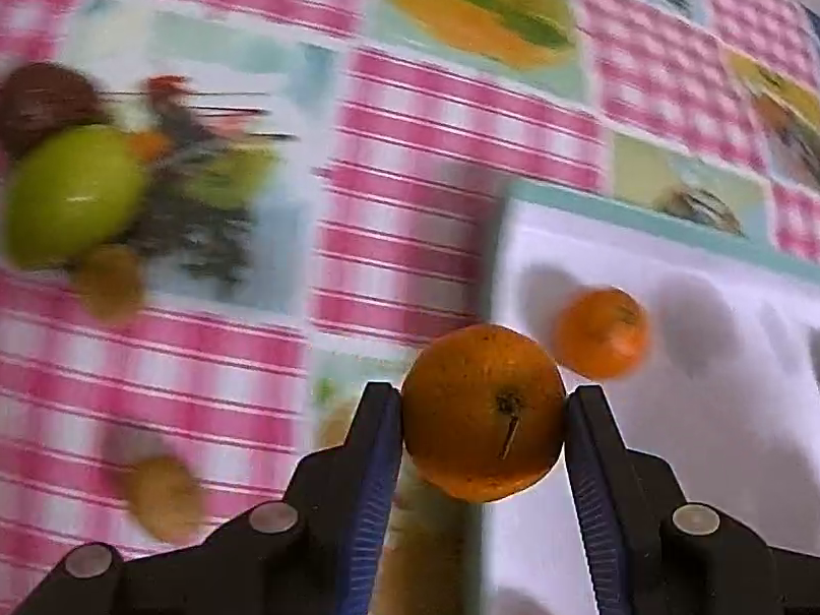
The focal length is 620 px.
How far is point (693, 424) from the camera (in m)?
0.259
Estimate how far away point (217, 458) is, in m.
0.179
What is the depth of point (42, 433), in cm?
15.6
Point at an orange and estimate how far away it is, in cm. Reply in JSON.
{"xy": [484, 413], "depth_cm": 11.3}
